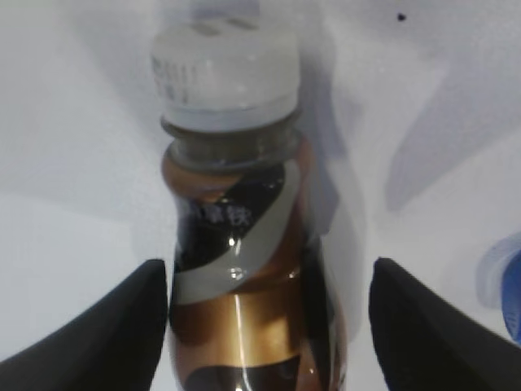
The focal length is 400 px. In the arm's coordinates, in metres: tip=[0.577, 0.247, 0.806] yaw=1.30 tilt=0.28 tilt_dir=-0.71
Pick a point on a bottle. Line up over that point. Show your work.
Bottle: at (257, 325)
Going straight down, the gripper lands at: (268, 287)
Offset right in the picture: about 0.000 m
Offset up in the picture: about 0.008 m, ignoring height (the point only appears below the landing spot because of the viewpoint)
Picture right, in the arm's axes = (cos(yaw), sin(yaw)) = (cos(1.30), sin(1.30)) = (0.267, 0.964)
Picture up, in the arm's axes = (-sin(yaw), cos(yaw)) = (-0.964, 0.267)
Move = offset right * picture right + offset up * picture up = 0.000 * (0.267, 0.964) + 0.008 * (-0.964, 0.267) = (-0.008, 0.002) m
New position = tip + move = (0.577, 0.247) + (-0.008, 0.002) = (0.569, 0.249) m
Length of the move = sqrt((-0.008)^2 + 0.002^2) = 0.008 m
Lined up already (within 0.02 m)? 0.008 < 0.02, so yes
